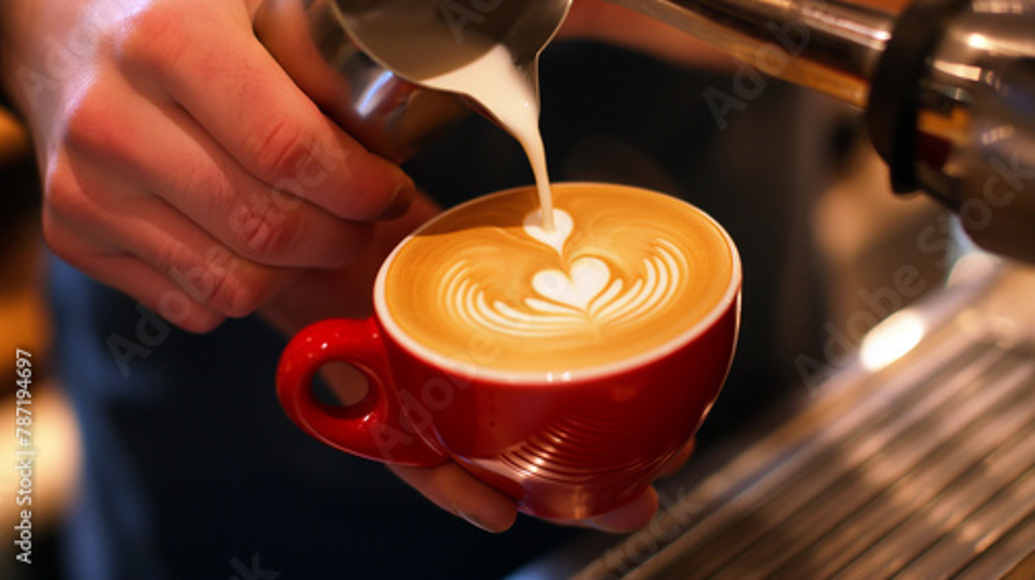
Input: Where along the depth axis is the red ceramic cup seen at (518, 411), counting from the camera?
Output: The red ceramic cup seen at (518, 411) sits about 35.8 cm away.
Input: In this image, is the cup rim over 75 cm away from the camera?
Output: No.
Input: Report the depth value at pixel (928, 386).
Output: 49.1 cm from the camera.
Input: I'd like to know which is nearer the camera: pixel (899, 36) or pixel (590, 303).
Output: Pixel (899, 36) is the nearer one.
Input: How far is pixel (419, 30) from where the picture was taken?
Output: The camera is 41.3 cm from pixel (419, 30).
